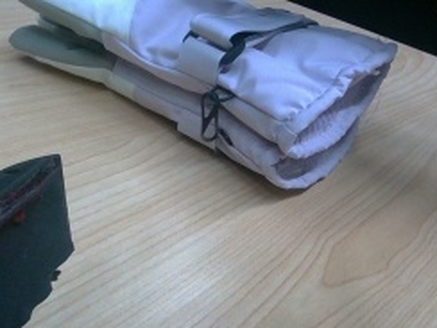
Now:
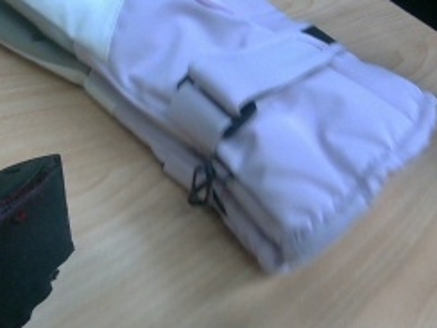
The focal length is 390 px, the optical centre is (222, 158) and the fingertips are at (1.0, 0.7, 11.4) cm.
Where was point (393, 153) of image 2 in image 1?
[359, 64]
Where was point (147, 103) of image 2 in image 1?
[161, 63]
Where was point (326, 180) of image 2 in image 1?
[306, 84]
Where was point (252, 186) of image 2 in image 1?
[247, 95]
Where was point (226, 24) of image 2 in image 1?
[217, 2]
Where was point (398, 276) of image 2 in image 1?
[397, 202]
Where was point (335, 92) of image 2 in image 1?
[309, 39]
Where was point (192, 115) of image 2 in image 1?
[195, 58]
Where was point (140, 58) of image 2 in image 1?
[153, 34]
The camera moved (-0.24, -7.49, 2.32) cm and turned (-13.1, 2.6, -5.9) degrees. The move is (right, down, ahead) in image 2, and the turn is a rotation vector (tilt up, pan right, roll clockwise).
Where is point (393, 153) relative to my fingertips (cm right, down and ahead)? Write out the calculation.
Same point in image 1: (359, 64)
Lens distortion: small
With the camera's turn undone = (359, 64) rotated by (13.1, -2.6, 5.9) degrees = (364, -20)
Parallax in y = -20 - 153 = -173 px
Pixels from centre = -20 - 158 = -178 px
Depth = (focal length * move down - pixels from centre * move ahead) / parallax = (390 * (-7.49) - (-178) * 2.32) / (-173) = (-2921.1 - (-412.96)) / (-173) = -2508.14 / (-173) = 14.5 cm
Right of the camera = (x - centre x) * depth / focal length = (393 - 222) * 14.5 / 390 = 6.4 cm
Down from the camera = (y - centre y) * depth / focal length = (153 - 158) * 14.5 / 390 = -0.2 cm
Offset = (right, down, depth) - fingertips = (6.4, -0.2, 14.5) - (1.0, 0.7, 11.4) = (5.4, -0.9, 3.1) cm
If I closed now, would that point be between the fingertips? no
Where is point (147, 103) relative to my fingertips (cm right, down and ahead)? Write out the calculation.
Same point in image 1: (161, 63)
Lens distortion: small
With the camera's turn undone = (161, 63) rotated by (13.1, -2.6, 5.9) degrees = (152, -48)
Parallax in y = -48 - 103 = -151 px
Pixels from centre = -48 - 158 = -206 px
Depth = (focal length * move down - pixels from centre * move ahead) / parallax = (390 * (-7.49) - (-206) * 2.32) / (-151) = (-2921.1 - (-477.92)) / (-151) = -2443.18 / (-151) = 16.2 cm
Right of the camera = (x - centre x) * depth / focal length = (147 - 222) * 16.2 / 390 = -3.1 cm
Down from the camera = (y - centre y) * depth / focal length = (103 - 158) * 16.2 / 390 = -2.3 cm
Offset = (right, down, depth) - fingertips = (-3.1, -2.3, 16.2) - (1.0, 0.7, 11.4) = (-4.1, -3.0, 4.8) cm
If I closed now, would that point be between the fingertips? no
